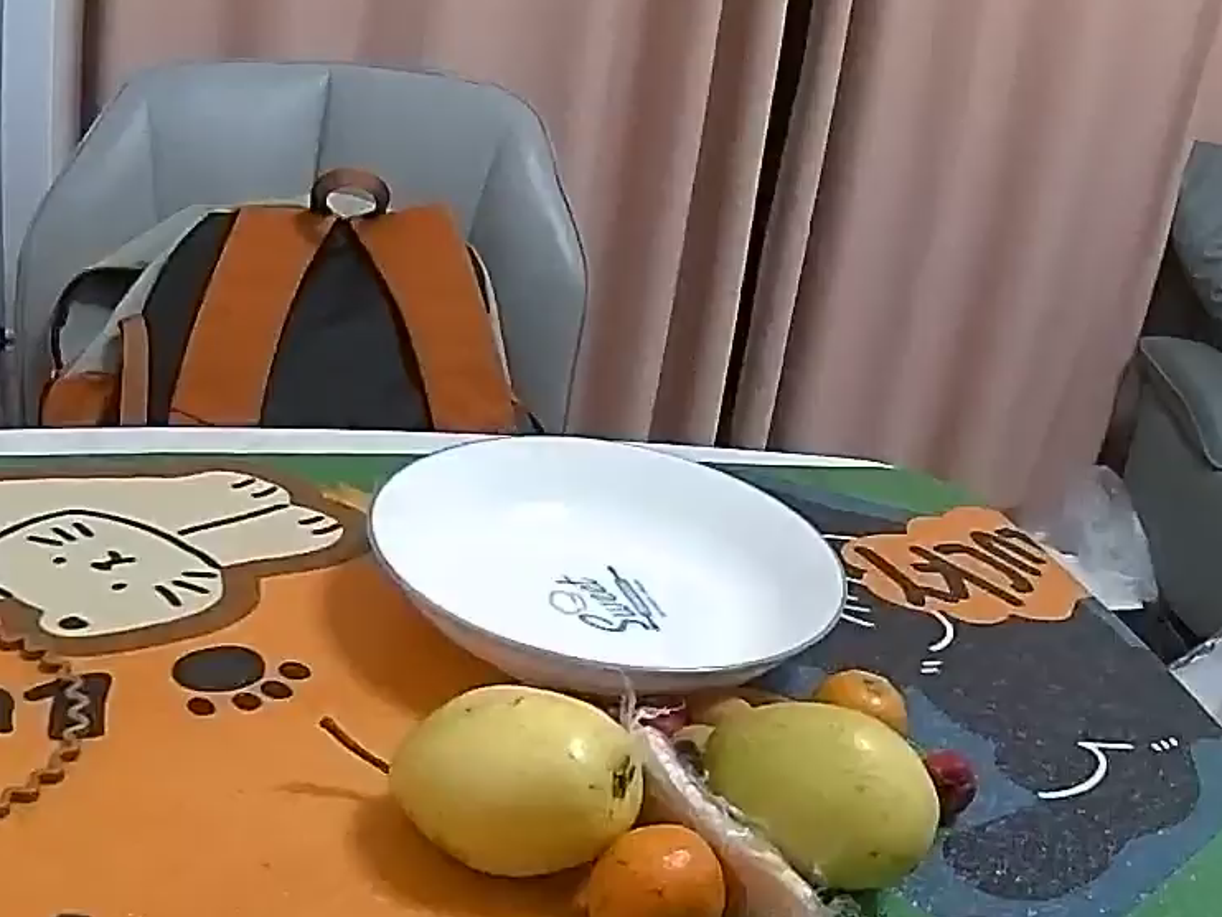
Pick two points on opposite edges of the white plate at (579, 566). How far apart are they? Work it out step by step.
Physical span ≈ 19.7 cm
Edge pixels: (371, 534), (841, 601)
Apparent span = √((841 - 371)² + (601 - 534)²) = 475 px
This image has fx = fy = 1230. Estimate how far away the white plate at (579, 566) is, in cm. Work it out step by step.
Distance = focal length × physical span / apparent span = 1230 × 19.7 / 475 = 51.0 cm
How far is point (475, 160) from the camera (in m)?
0.97
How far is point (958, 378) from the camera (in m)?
1.98
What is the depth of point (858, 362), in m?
1.90
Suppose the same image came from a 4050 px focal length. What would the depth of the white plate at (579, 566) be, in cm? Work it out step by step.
Distance = focal length × physical span / apparent span = 4050 × 19.7 / 475 = 168.0 cm
